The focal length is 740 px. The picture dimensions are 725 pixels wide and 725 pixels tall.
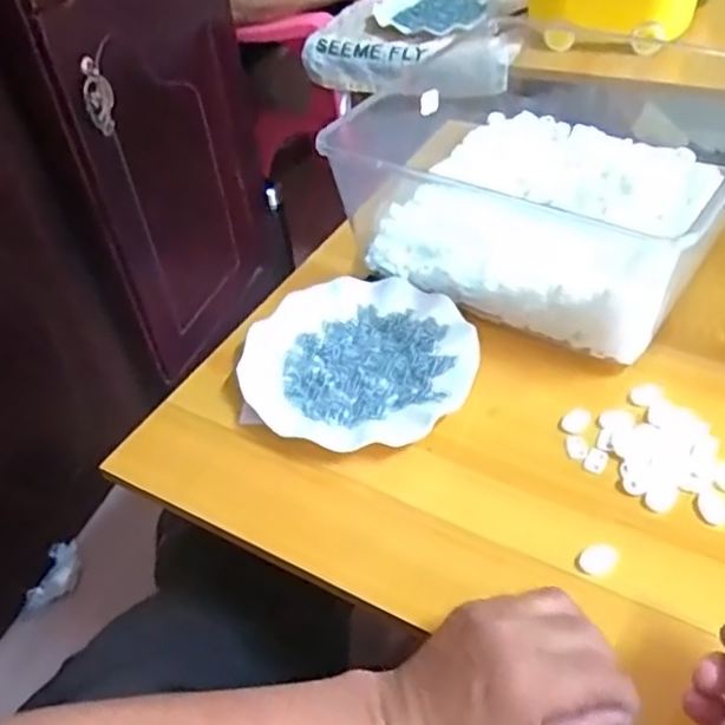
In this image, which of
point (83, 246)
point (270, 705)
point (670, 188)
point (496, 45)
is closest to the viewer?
point (270, 705)

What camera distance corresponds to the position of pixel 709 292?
62.8 cm

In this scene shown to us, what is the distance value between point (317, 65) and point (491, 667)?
96.6cm

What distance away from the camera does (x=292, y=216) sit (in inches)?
58.29

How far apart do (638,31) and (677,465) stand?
69.0 cm

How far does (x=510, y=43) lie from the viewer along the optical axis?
1.01 m

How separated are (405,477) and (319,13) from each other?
895mm

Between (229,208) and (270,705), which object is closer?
(270,705)

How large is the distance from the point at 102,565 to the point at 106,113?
2.030 ft

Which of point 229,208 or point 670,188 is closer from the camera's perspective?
point 670,188

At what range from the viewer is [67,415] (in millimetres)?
974

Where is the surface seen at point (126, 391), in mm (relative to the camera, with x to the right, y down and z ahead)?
(-335, 41, 1050)

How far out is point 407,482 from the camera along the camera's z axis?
0.52 m

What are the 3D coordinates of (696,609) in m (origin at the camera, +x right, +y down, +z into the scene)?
(0.192, 0.143, 0.426)

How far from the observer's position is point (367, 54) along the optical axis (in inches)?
41.74

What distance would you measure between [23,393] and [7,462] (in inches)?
3.40

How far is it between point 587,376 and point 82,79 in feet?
2.15

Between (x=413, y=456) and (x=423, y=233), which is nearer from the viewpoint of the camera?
(x=413, y=456)

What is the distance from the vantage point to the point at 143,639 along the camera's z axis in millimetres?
547

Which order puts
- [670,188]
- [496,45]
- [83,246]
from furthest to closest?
[496,45], [83,246], [670,188]

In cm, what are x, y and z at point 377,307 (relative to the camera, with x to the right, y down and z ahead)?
(1.3, -4.7, 63.3)

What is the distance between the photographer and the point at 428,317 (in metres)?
0.61

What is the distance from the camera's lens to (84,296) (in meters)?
0.95
